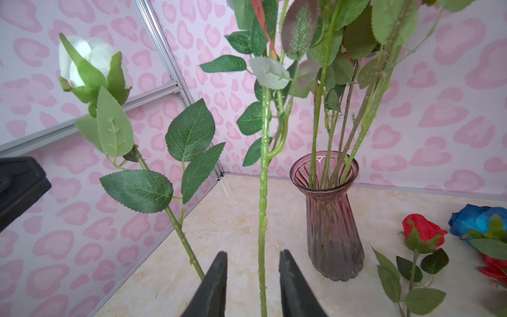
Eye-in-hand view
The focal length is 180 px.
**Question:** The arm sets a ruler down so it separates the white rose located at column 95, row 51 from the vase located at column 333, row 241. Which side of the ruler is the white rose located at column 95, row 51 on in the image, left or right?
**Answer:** Left.

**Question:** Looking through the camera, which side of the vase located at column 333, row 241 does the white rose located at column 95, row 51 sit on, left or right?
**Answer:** Left.

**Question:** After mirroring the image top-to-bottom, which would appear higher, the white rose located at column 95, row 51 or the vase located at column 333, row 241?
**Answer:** The vase.

